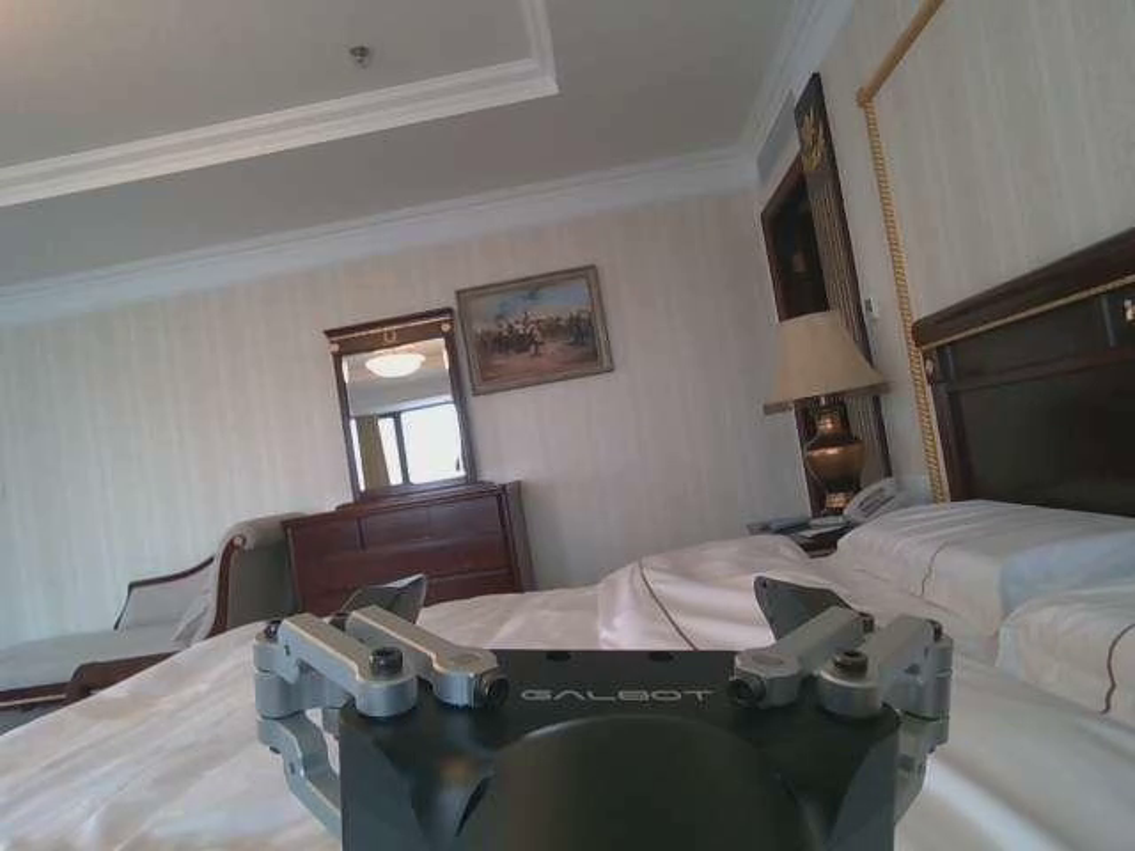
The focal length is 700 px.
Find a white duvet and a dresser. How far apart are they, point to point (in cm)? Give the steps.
White duvet: at (155, 763), depth ≈ 95.2 cm
Dresser: at (458, 536), depth ≈ 327.9 cm
Difference in the image plane ≈ 8.9 cm
Depth difference = 327.9 − 95.2 = 232.7 cm
Distance = √(difference in the image plane² + depth difference²) = √(8.9² + 232.7²) = 232.9 cm
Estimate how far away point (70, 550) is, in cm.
387.2
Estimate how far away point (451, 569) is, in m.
3.271
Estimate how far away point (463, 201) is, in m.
3.745
